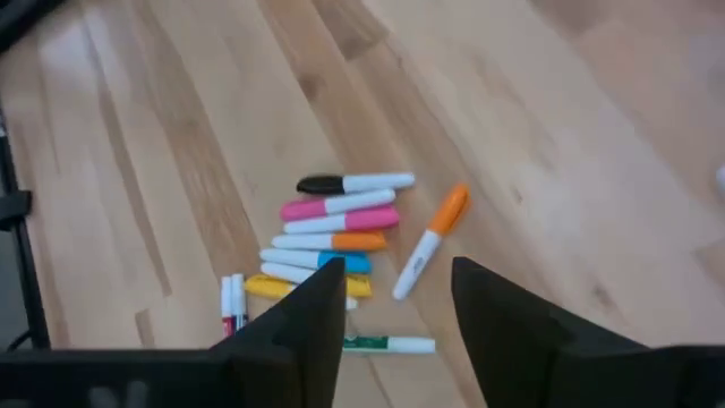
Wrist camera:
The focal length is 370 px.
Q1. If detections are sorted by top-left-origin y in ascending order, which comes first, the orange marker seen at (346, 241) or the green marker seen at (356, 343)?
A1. the orange marker

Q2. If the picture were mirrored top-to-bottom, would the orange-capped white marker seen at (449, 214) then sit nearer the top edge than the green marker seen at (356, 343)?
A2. no

